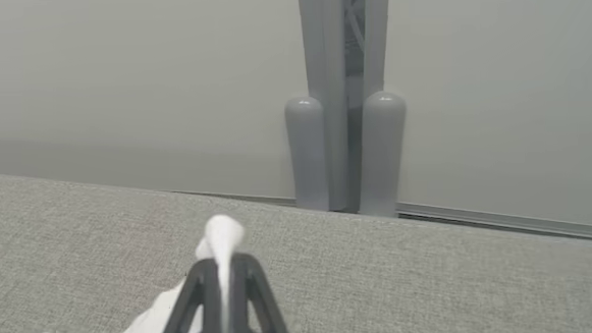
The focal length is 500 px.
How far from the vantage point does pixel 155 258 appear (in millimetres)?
250

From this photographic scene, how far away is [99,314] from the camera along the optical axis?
0.735 feet

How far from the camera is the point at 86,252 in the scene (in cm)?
25.7

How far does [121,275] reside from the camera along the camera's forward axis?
9.55 inches

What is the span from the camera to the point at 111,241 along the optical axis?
0.261 metres
